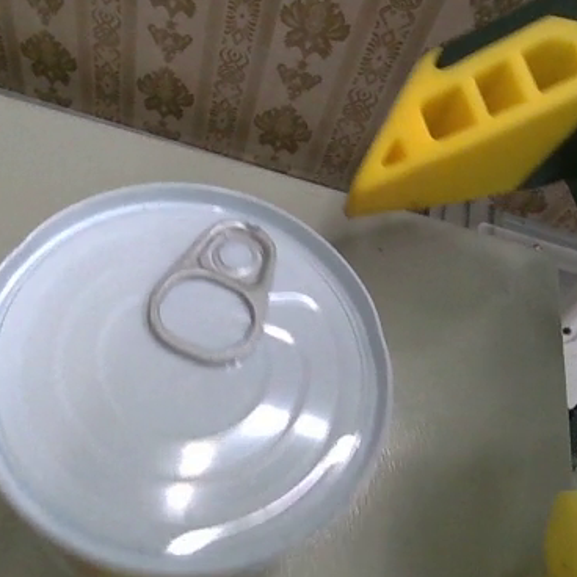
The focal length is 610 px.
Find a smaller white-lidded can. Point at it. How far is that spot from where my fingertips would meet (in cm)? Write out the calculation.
Where the fingertips would meet: at (241, 528), depth ≈ 9.4 cm
Smaller white-lidded can: at (177, 366), depth ≈ 10.7 cm
Ahead = object depth - fingertip depth = 10.7 - 9.4 = 1.3 cm
Right of the fingertips ≈ -1.1 cm
Down from the fingertips ≈ -2.4 cm
Total distance = √(ahead² + right² + down²) = √(1.3² + (-1.1)² + (-2.4)²) = 2.9 cm
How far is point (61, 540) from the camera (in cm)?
8.9
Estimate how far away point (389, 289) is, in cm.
19.9
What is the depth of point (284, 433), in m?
0.105
